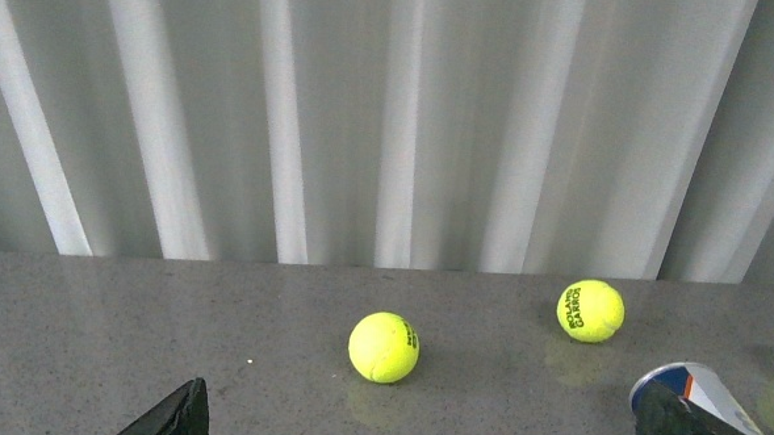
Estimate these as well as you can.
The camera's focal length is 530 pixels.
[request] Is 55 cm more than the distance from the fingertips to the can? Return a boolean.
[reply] True
